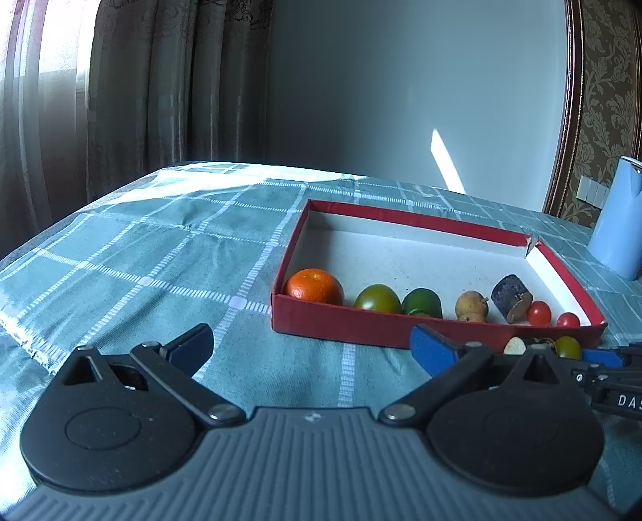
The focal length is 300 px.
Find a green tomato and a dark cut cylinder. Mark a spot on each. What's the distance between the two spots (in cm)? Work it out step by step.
Green tomato: pixel (377, 297), depth ≈ 20.0 cm
Dark cut cylinder: pixel (511, 297), depth ≈ 22.0 cm
Difference across the image ≈ 13.2 cm
Depth difference = 22.0 - 20.0 = 2.0 cm
Total distance = sqrt(difference across the image^2 + depth difference^2) = sqrt(13.2^2 + 2.0^2) = 13.4 cm
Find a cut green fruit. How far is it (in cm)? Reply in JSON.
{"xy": [422, 301], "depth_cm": 20.0}
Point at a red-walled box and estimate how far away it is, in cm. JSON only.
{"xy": [364, 245], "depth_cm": 33.0}
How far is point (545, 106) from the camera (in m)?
0.76
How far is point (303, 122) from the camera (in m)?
1.19
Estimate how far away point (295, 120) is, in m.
1.20
